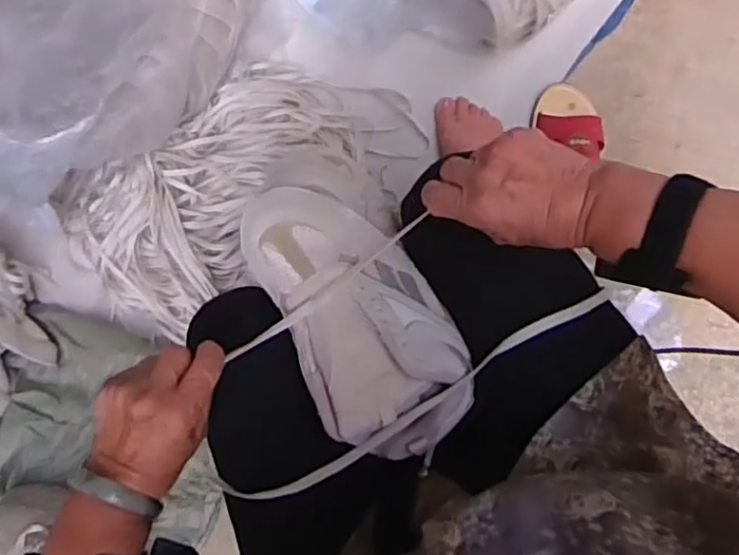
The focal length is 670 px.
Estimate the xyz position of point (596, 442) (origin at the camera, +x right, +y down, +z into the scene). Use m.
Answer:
(0.157, 0.114, 0.461)

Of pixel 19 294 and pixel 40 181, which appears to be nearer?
pixel 40 181

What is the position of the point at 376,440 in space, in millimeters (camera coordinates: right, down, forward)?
(5, 123, 502)

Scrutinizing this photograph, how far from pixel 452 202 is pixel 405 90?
51.6 cm

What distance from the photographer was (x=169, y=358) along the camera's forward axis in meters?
0.460

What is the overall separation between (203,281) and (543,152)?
56.2 centimetres

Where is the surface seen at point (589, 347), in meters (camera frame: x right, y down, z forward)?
(0.161, 0.051, 0.489)

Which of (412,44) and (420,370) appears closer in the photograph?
(420,370)

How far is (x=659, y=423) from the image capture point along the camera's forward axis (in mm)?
481

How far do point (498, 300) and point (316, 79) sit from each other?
409mm

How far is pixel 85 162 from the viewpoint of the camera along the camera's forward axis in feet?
2.386

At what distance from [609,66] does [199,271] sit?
621 millimetres

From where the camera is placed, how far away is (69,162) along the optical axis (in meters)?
0.702

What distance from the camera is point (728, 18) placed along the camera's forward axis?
2.940 ft

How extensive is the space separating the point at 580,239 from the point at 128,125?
0.543 m

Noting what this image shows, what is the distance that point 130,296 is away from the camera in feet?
3.045

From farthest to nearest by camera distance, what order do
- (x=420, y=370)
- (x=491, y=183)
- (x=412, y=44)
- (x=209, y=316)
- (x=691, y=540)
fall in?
(x=412, y=44) > (x=209, y=316) > (x=420, y=370) > (x=491, y=183) > (x=691, y=540)

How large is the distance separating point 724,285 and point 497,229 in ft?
0.435

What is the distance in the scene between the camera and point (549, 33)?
2.960 feet

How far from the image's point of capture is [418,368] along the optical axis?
470 mm

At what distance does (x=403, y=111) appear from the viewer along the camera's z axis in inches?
36.24

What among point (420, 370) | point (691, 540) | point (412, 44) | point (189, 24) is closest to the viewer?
point (691, 540)
